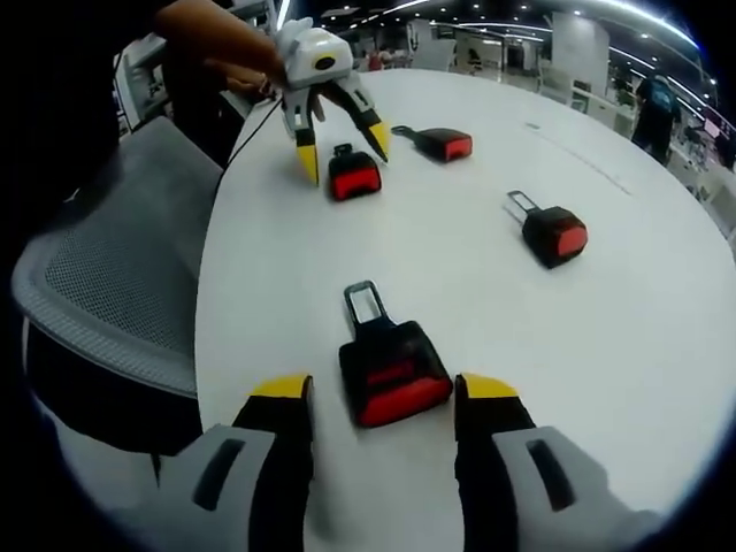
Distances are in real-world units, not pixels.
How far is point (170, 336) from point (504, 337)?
0.281m

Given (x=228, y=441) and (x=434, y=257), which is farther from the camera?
(x=434, y=257)

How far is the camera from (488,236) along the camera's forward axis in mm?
199

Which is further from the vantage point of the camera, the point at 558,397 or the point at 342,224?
the point at 342,224

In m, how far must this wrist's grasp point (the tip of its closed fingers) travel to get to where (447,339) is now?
0.052

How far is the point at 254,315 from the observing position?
18.1cm

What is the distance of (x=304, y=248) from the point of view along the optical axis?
0.221 metres

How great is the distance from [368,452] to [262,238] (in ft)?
0.741

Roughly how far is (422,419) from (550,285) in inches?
5.49

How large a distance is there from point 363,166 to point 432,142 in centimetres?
10.9

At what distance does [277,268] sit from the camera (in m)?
0.210

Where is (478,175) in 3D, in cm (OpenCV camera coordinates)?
(12.8, -12.0, 26.5)

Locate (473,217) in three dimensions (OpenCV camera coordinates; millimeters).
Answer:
(94, -52, 216)

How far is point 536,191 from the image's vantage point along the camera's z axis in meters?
0.234

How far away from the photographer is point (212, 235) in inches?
10.66

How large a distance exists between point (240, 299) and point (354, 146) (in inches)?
11.77

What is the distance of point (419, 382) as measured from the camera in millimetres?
102

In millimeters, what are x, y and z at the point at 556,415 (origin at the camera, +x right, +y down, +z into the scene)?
(112, 89, 99)

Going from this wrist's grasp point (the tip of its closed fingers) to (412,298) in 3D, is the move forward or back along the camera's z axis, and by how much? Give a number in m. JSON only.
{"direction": "forward", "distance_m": 0.046}

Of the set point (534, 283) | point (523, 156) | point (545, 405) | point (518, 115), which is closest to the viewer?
point (545, 405)

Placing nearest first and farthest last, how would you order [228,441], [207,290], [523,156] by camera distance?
[228,441], [207,290], [523,156]

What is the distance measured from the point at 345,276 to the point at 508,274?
0.130 m

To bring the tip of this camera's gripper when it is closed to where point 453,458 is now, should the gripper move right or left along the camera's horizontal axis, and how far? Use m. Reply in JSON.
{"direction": "right", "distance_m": 0.039}

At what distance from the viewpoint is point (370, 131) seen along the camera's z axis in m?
0.261

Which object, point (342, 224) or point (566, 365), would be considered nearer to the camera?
point (566, 365)

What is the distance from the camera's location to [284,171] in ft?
1.136

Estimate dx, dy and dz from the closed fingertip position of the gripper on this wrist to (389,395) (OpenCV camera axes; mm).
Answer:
(2, -6, -25)
